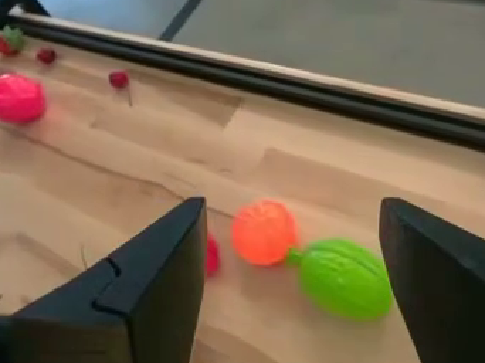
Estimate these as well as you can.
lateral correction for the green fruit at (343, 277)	Right
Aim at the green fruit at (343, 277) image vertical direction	Down
